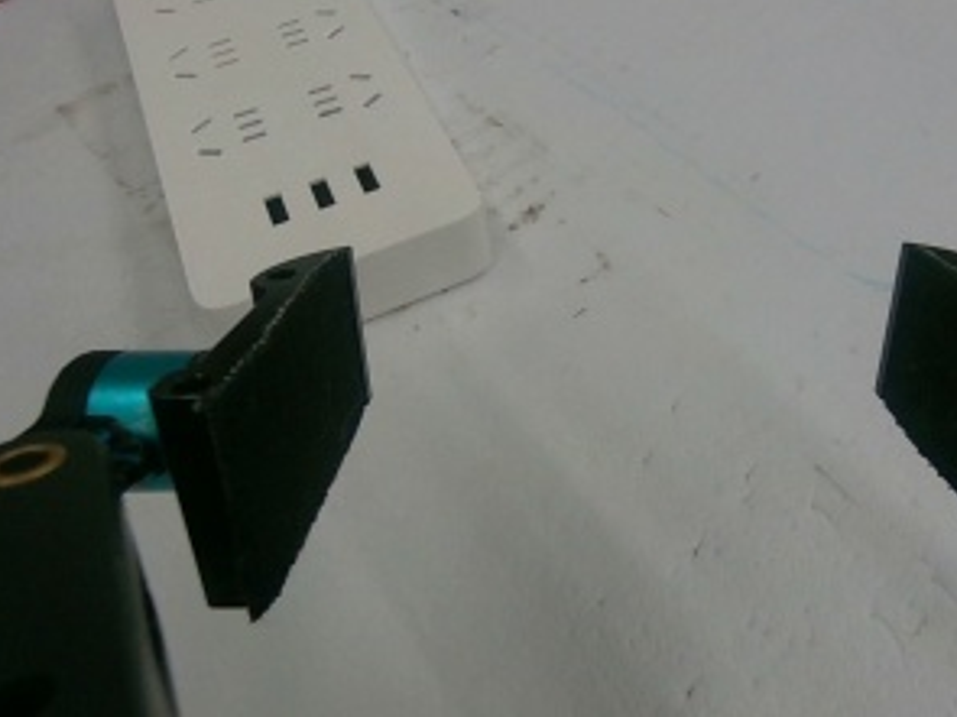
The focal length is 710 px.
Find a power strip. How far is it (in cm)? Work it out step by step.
Pixel: (306, 157)
Edge pixels: (153, 150), (413, 81)
Apparent span = sqrt((413 - 153)**2 + (150 - 81)**2) = 269 px
Physical span ~ 8.6 cm
Depth = focal length * physical span / apparent span = 710 * 8.6 / 269 = 22.7 cm
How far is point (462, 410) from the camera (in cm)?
20.6
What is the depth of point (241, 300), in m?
0.19
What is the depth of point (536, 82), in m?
0.28
